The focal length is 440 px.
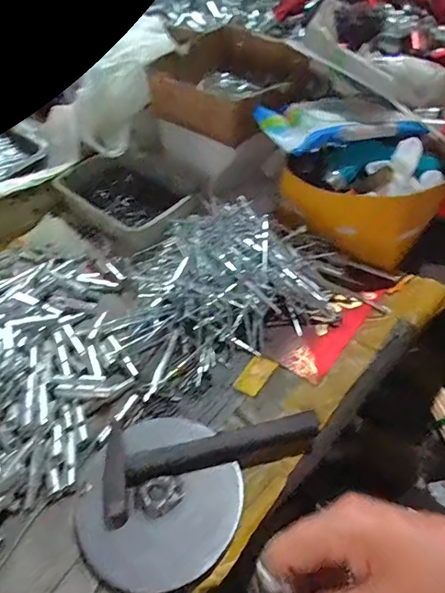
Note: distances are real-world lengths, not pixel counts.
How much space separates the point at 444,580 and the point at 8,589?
0.937 ft

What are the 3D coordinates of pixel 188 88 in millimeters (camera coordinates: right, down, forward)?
(-40, -246, 526)

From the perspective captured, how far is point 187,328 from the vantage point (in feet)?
1.494

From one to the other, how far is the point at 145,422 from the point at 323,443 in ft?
0.503

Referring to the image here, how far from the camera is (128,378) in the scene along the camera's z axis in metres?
0.426

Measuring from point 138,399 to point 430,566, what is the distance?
25.7 centimetres

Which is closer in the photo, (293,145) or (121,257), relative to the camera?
(293,145)

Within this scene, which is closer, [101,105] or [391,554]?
[391,554]

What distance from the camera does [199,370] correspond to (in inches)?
16.79

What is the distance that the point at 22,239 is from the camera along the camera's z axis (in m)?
0.574

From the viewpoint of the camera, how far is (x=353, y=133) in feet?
1.511

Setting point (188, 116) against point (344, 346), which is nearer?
point (344, 346)

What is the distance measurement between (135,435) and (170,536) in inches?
3.39

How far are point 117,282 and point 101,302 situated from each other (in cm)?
3.4

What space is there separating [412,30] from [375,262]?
0.546m

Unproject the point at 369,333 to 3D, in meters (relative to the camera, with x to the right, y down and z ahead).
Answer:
(0.147, 0.037, 0.443)

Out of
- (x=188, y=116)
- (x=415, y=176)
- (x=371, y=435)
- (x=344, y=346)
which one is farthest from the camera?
(x=371, y=435)

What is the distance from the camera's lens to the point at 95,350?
440 millimetres

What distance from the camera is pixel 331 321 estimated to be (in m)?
0.454

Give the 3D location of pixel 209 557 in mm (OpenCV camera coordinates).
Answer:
(-9, 185, 315)

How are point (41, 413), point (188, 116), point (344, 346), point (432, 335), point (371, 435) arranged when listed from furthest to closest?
1. point (432, 335)
2. point (371, 435)
3. point (188, 116)
4. point (344, 346)
5. point (41, 413)

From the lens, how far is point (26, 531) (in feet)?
1.104

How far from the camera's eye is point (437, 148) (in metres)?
0.500
